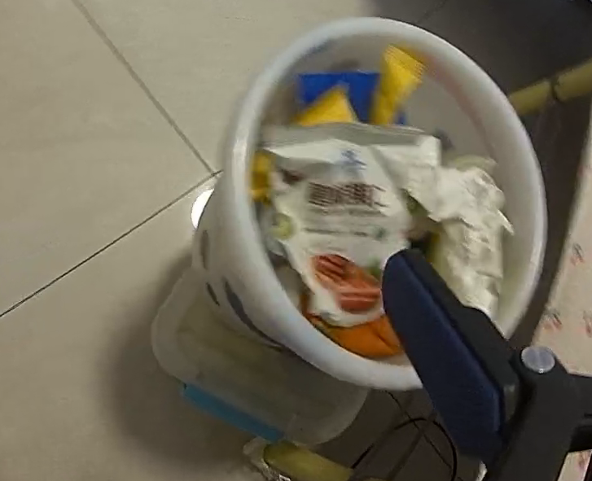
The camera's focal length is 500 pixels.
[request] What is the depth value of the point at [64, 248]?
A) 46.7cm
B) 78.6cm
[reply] A
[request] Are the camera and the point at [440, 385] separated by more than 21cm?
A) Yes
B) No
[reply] B
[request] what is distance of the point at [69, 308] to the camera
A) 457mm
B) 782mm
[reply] A
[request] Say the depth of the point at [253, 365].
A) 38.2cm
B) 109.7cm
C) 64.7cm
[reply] A
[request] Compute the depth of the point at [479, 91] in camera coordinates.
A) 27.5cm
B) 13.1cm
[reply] A
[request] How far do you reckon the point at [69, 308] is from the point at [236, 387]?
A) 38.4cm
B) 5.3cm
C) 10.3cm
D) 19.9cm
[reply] D
